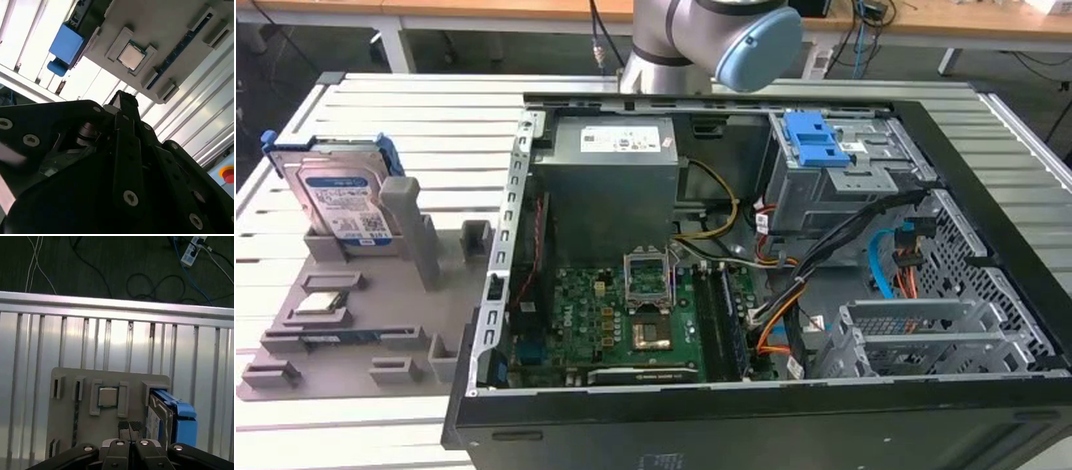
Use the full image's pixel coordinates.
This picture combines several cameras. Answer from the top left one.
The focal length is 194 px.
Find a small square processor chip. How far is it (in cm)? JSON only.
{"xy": [130, 56], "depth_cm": 30.5}
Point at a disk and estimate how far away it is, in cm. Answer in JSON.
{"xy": [67, 44], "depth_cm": 15.9}
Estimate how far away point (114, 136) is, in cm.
9.8
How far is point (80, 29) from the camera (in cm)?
15.7
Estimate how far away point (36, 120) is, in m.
0.084
